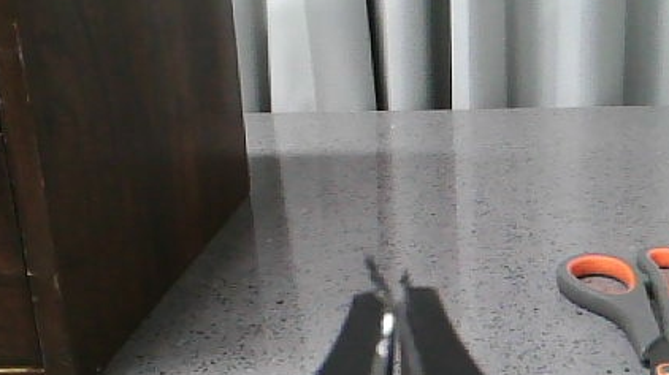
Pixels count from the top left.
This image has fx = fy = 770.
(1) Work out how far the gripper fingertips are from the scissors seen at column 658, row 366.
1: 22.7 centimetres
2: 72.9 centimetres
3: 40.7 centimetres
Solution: 1: 22.7 centimetres
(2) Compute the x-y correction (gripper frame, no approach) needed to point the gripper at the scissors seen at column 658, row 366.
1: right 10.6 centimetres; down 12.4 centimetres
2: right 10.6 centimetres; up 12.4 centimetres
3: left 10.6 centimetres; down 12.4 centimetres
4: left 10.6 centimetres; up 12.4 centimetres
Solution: 1: right 10.6 centimetres; down 12.4 centimetres
